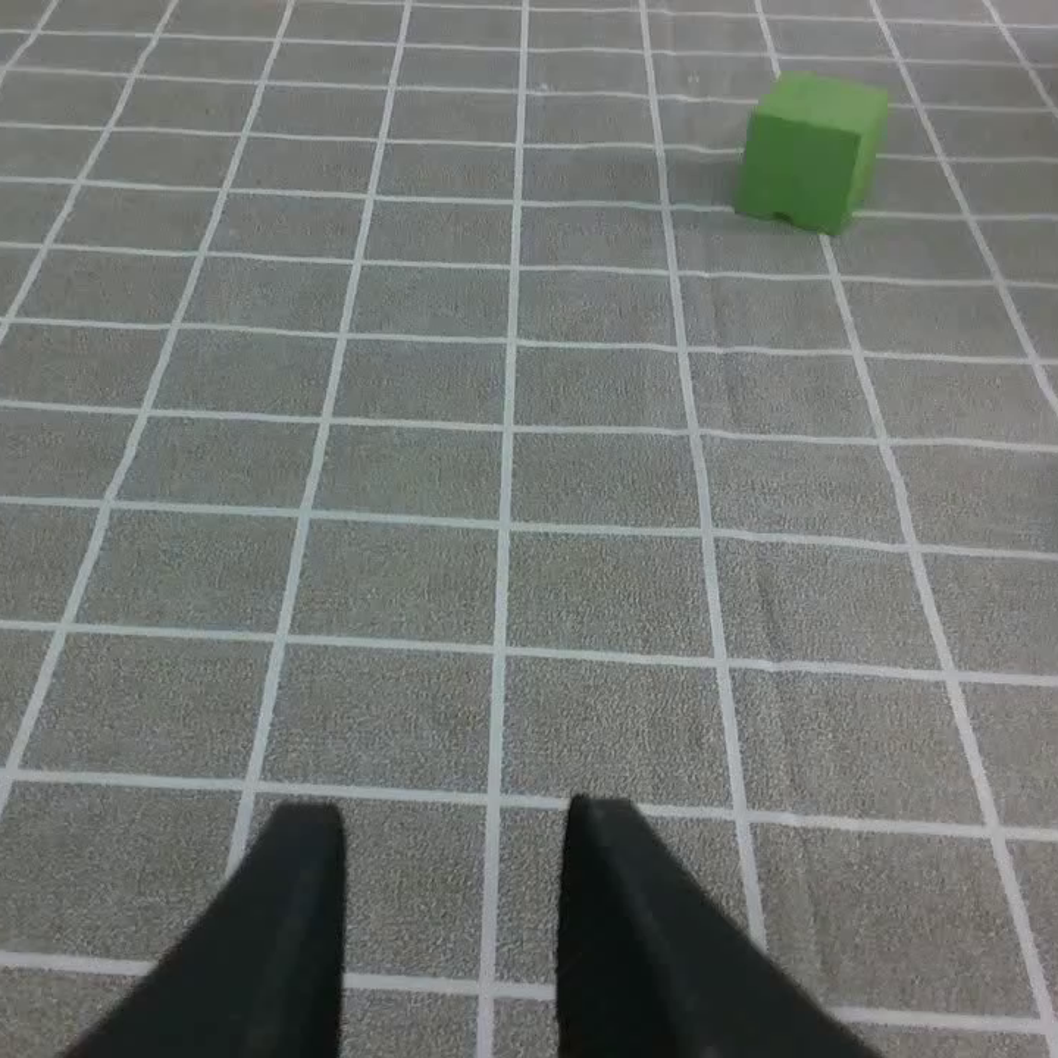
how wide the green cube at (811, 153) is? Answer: Approx. 1.6 inches.
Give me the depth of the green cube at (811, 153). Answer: Approx. 16.4 inches.
